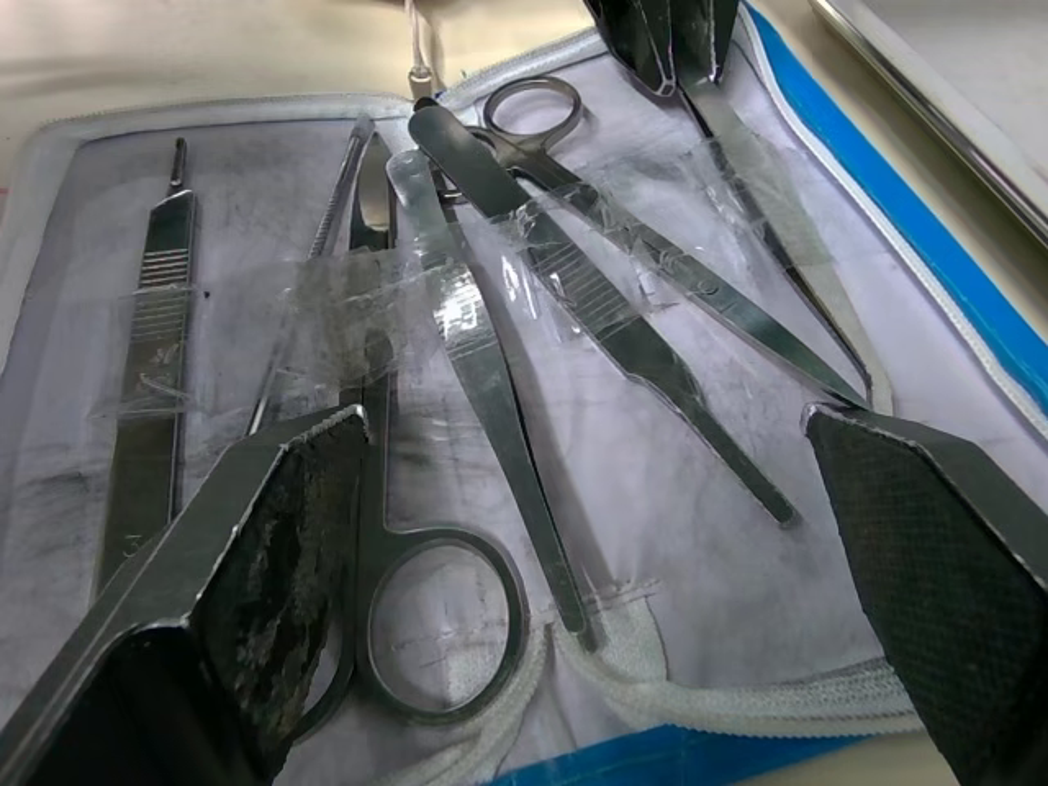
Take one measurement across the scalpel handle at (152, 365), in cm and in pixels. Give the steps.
Real size ≈ 1.1 cm
Edges: (126, 362), (185, 370)
Apparent size = √((185 - 126)² + (370 - 362)²) = 60 px
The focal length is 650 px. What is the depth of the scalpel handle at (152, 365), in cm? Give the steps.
Depth = focal length · real size / apparent size = 650 · 1.1 / 60 = 11.9 cm
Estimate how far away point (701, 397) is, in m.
0.12
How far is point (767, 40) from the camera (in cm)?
17.1
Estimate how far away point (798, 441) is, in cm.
10.9
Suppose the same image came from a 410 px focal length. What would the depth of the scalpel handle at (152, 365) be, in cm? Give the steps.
Depth = focal length · real size / apparent size = 410 · 1.1 / 60 = 7.5 cm
